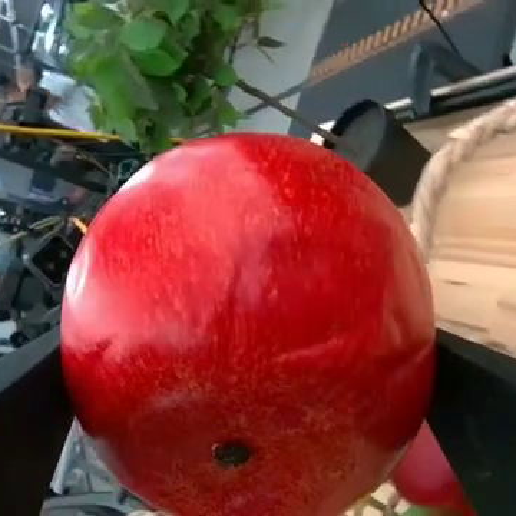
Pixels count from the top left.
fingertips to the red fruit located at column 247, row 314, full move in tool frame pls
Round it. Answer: 0cm left, 2cm up, 3cm back
